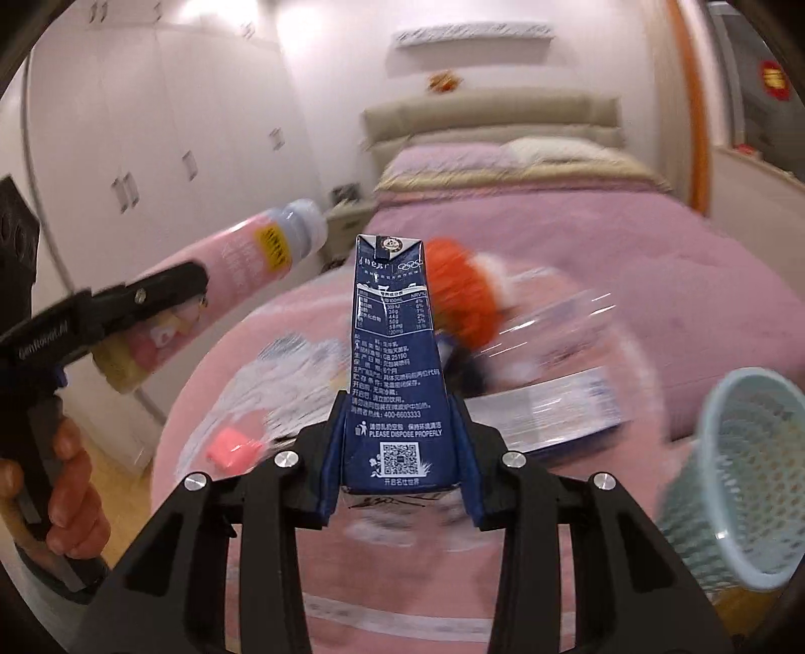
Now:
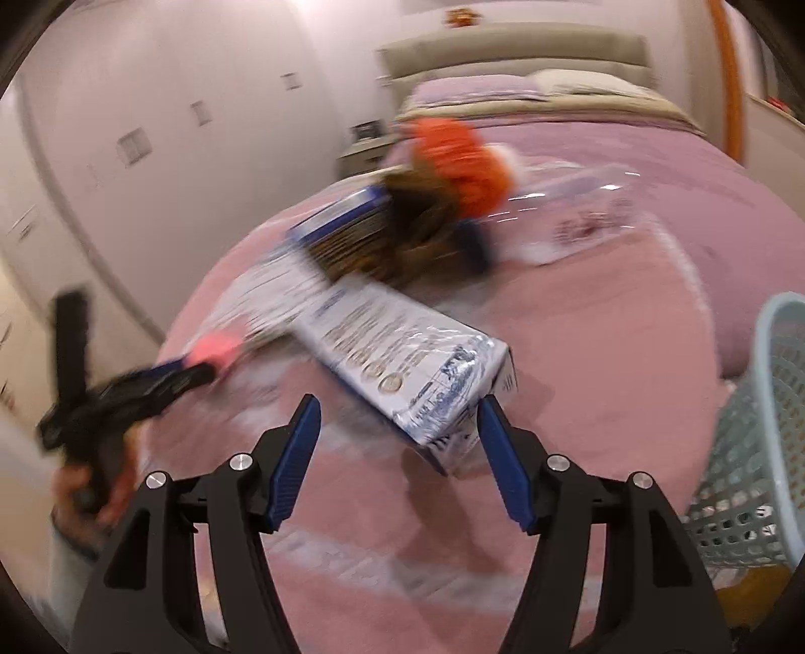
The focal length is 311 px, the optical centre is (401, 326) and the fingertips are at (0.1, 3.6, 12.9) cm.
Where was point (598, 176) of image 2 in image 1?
[578, 297]
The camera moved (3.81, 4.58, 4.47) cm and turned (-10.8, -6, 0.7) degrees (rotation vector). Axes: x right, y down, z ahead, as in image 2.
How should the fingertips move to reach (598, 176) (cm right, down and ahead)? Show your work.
Match in image 1: (578, 297)
Lens distortion: too large to triangulate
Estimated depth ~ 17.2 cm
Right of the camera ~ 14.3 cm
Down from the camera ~ -10.9 cm
From the fingertips = (right, down, depth) - fingertips = (14.3, -10.9, 17.2) - (0.1, 3.6, 12.9) = (14.2, -14.5, 4.3) cm
Between the fingers? no
